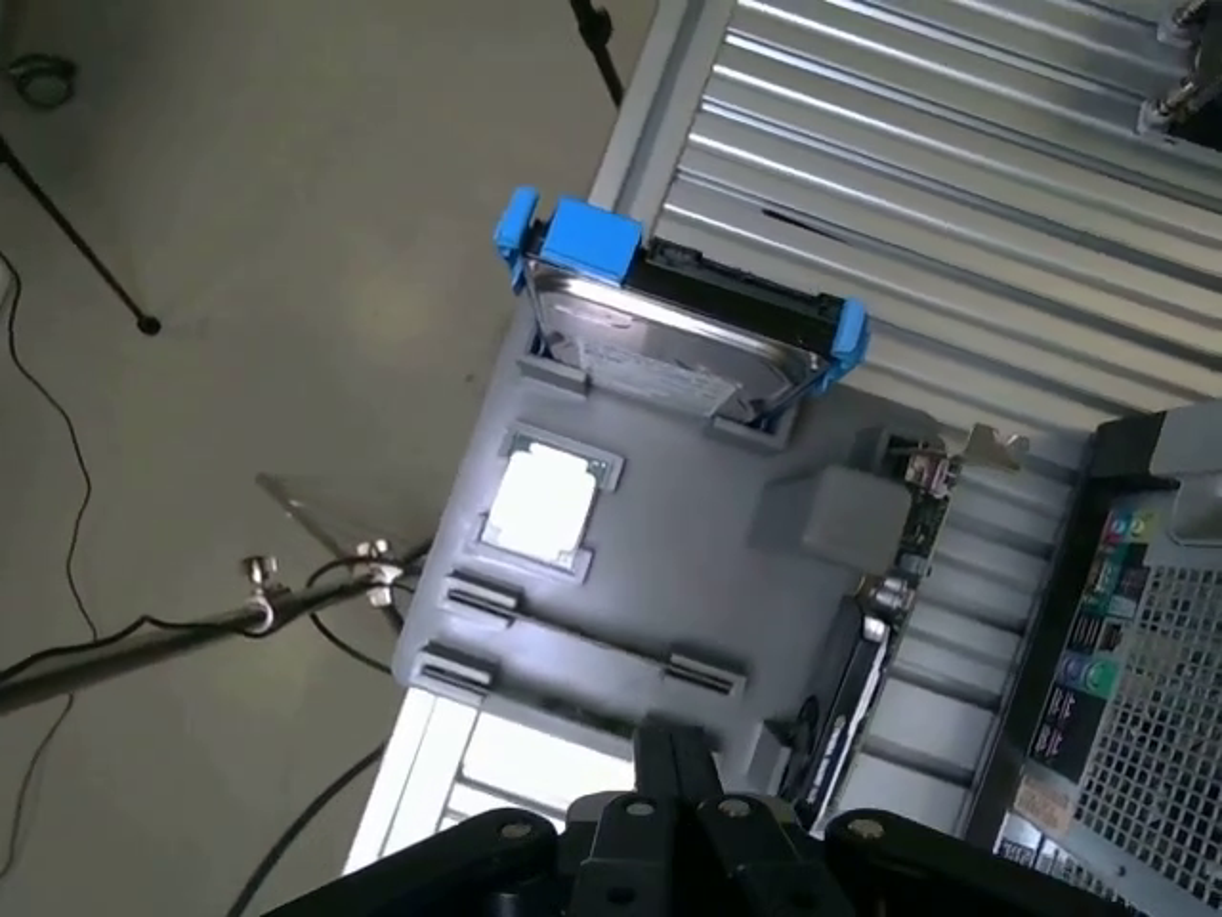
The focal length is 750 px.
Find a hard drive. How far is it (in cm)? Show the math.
Position in the image: (663, 325)
Opposite edges: (512, 266), (831, 381)
Span in pixels = √((831 - 512)² + (381 - 266)²) = 339 px
Physical span ≈ 11.0 cm
Depth = focal length × physical span / span in pixels = 750 × 11.0 / 339 = 24.3 cm
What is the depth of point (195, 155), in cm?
130.5
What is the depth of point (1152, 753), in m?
0.281
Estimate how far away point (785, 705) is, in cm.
35.8
